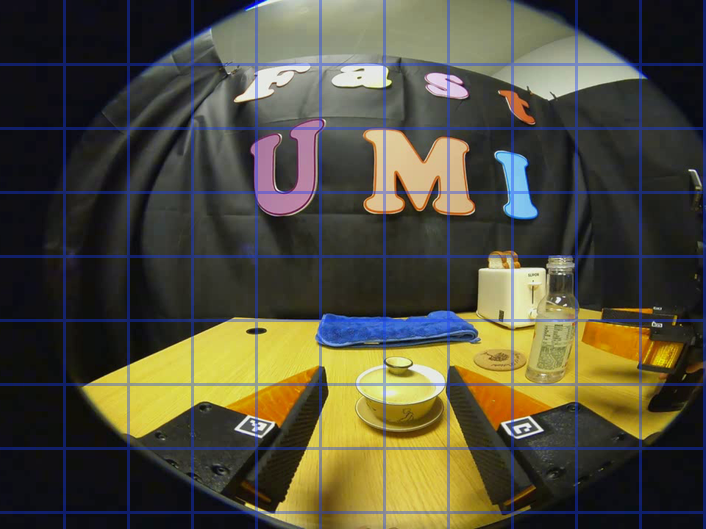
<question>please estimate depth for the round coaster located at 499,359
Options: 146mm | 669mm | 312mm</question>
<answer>312mm</answer>
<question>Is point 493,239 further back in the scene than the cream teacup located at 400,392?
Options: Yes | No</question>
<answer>Yes</answer>
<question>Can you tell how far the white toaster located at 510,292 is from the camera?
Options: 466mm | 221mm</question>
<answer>466mm</answer>
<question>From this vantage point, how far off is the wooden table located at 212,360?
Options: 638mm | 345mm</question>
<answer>345mm</answer>
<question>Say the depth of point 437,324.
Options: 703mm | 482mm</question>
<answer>482mm</answer>
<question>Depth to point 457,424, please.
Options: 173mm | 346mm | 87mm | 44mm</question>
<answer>173mm</answer>
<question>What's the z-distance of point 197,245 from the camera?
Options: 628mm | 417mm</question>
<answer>628mm</answer>
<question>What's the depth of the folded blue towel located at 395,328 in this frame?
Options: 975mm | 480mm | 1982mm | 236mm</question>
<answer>480mm</answer>
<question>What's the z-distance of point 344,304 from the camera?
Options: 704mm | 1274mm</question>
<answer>704mm</answer>
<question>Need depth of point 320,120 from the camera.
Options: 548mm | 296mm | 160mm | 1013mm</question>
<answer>548mm</answer>
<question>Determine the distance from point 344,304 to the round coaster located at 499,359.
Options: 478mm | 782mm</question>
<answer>478mm</answer>
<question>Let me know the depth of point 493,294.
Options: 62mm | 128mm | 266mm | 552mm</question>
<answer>552mm</answer>
